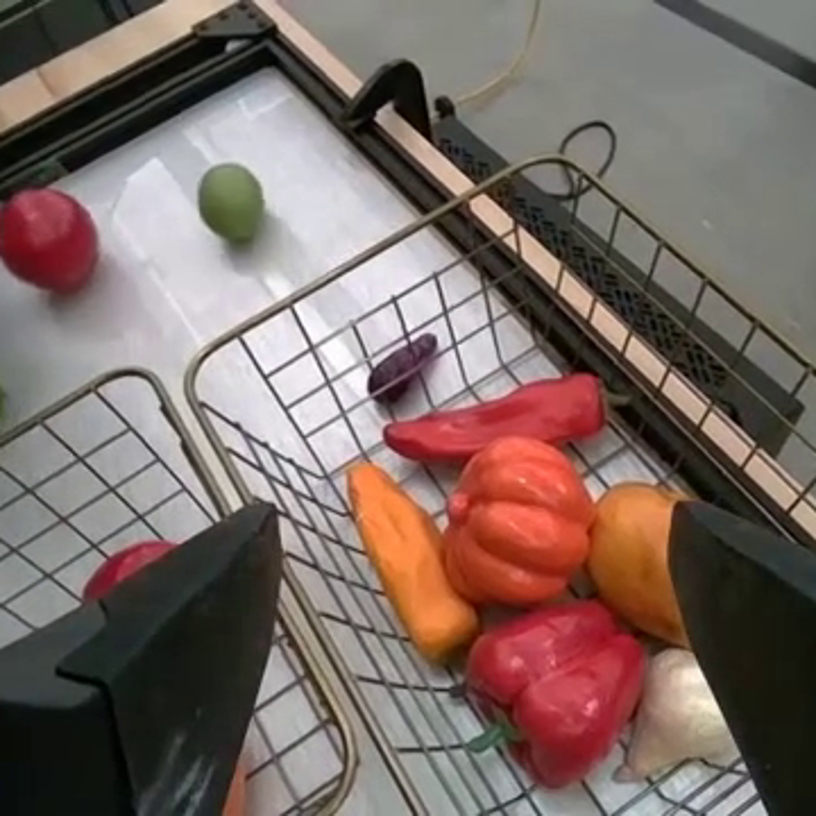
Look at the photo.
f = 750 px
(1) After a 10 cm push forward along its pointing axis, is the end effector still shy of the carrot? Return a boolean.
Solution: true
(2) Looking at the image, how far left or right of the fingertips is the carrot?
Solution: left by 1.8 cm
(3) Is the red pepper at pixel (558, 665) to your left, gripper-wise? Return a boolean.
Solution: false
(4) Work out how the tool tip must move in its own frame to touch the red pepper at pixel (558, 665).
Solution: right by 5.2 cm; down by 15.5 cm; forward by 16.2 cm
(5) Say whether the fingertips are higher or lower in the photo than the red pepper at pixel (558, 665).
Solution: higher
